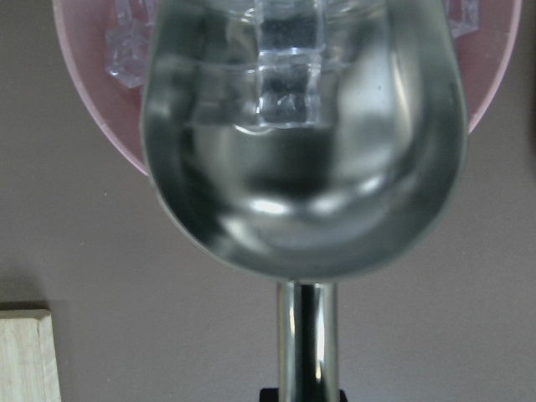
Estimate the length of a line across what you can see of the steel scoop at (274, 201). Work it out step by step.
Real size ≈ 9.9 cm
Endpoints: (162, 201), (445, 201)
Size in the image = 445 - 162 = 283 px
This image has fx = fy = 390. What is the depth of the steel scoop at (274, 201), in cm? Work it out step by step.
Distance from the camera = focal length × real size / size in the image = 390 × 9.9 / 283 = 13.6 cm
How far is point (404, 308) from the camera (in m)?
0.283
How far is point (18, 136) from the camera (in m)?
0.261
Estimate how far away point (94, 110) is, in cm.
17.5
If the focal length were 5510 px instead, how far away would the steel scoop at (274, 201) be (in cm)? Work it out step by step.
Distance from the camera = focal length × real size / size in the image = 5510 × 9.9 / 283 = 192.8 cm
